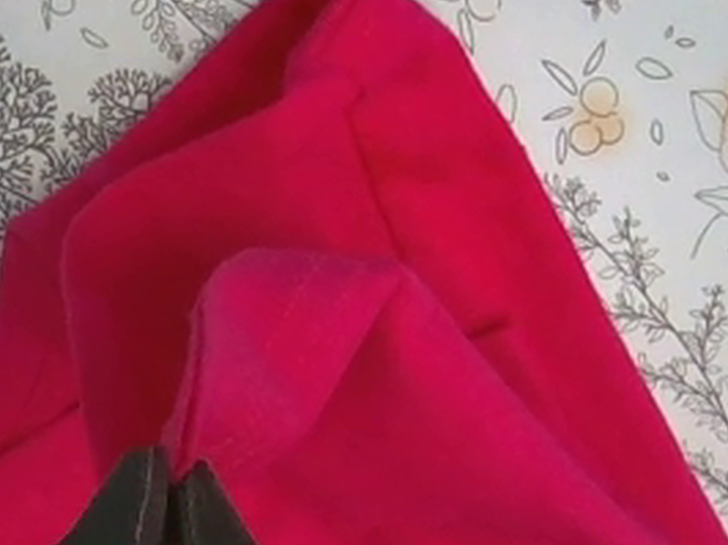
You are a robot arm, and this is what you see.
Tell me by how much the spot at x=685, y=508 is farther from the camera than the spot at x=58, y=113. Roughly 4.7 centimetres.
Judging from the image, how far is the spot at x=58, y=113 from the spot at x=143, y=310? Roughly 5.0 centimetres.
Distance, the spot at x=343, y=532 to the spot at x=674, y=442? Roughly 8.7 centimetres.
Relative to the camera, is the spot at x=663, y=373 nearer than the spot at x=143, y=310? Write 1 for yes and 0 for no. 0
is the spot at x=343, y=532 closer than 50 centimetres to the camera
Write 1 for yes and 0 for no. 1
